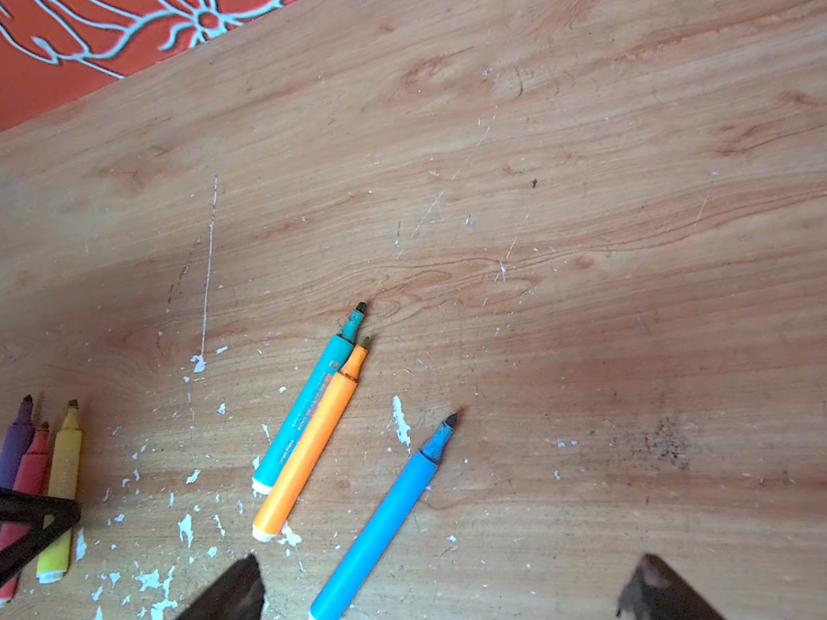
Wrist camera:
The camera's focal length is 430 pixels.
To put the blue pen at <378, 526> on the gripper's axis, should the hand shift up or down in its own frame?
down
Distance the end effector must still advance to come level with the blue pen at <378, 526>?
approx. 9.4 centimetres
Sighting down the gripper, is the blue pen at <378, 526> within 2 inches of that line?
no
